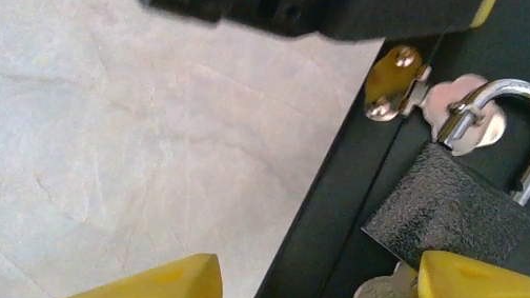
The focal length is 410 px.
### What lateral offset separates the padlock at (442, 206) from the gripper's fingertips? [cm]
right: 3

